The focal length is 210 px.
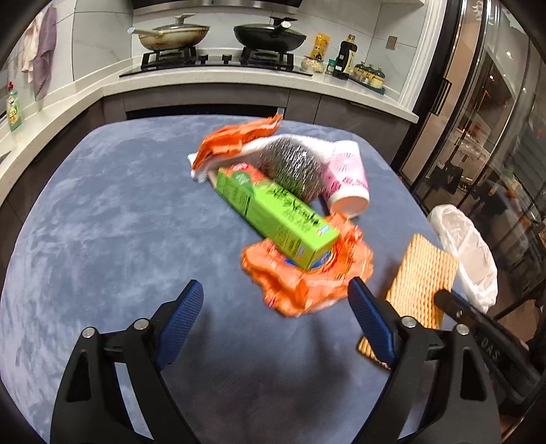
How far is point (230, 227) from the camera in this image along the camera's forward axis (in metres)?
0.218

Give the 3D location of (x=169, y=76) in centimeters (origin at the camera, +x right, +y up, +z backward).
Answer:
(-33.2, 46.1, -48.6)

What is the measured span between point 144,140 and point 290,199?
0.293 m

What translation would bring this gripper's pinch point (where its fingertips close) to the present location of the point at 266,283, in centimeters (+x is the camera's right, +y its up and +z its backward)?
(-0.6, -1.8, -4.1)

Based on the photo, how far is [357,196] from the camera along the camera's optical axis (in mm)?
222

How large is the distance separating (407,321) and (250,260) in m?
0.129

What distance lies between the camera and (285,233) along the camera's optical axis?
7.23 inches

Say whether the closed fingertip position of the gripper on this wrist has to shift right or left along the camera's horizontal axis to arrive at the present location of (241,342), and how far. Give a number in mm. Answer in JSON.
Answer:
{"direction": "left", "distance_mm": 25}

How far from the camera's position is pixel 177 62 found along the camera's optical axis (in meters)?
0.604

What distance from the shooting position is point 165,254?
7.09 inches

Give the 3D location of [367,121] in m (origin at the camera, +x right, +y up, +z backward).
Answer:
(0.399, 0.427, -0.755)

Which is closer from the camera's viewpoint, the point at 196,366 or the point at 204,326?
the point at 196,366

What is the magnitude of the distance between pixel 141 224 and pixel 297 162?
179mm

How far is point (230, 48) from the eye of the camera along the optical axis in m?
0.847

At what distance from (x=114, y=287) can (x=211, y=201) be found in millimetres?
144

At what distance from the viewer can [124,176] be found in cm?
23.8

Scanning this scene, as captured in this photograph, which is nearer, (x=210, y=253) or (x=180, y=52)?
(x=210, y=253)

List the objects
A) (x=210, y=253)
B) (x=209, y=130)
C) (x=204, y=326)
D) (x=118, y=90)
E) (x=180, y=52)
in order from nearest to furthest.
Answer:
(x=204, y=326) → (x=210, y=253) → (x=209, y=130) → (x=118, y=90) → (x=180, y=52)

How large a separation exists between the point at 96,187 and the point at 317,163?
11.70 inches

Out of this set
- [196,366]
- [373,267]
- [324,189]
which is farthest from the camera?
[324,189]

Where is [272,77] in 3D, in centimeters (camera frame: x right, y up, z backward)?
(-0.3, 47.0, -56.9)

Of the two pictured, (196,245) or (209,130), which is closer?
(196,245)

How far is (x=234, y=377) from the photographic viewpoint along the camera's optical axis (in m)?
0.125

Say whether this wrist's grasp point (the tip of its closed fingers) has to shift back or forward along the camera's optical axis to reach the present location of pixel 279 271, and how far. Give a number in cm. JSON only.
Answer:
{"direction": "forward", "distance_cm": 3.5}

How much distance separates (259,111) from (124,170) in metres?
0.554

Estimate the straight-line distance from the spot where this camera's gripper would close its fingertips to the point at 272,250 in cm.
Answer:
6.3

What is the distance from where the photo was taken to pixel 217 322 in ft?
0.499
